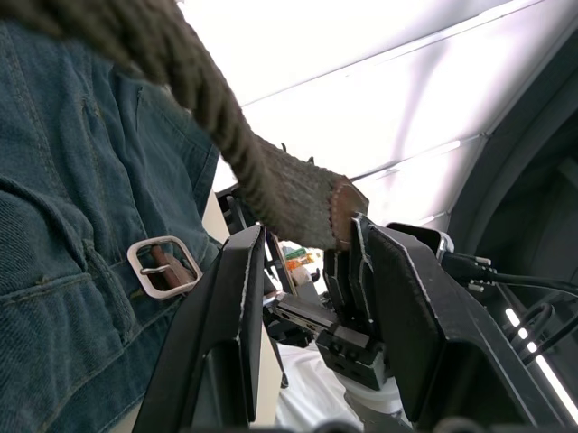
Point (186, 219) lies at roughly 15.9 inches from the camera.
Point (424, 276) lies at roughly 2.8 inches from the camera.
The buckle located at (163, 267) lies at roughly 9.4 inches from the camera.
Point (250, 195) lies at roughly 3.1 inches from the camera.
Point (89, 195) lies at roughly 8.4 inches from the camera.
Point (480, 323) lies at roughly 2.4 inches from the camera.
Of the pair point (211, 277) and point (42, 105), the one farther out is point (42, 105).
